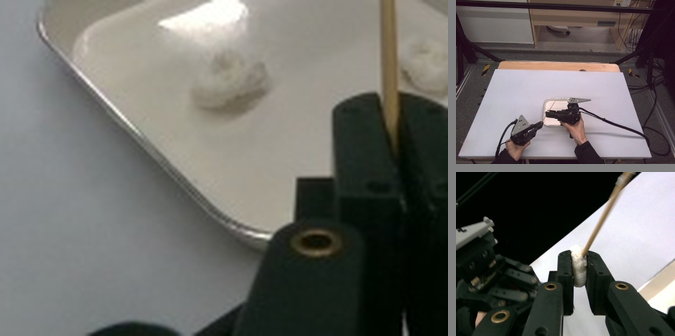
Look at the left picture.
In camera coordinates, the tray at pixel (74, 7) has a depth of 24.0 cm.
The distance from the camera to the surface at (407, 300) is 8.2 cm.
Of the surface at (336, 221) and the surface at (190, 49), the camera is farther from the surface at (190, 49).
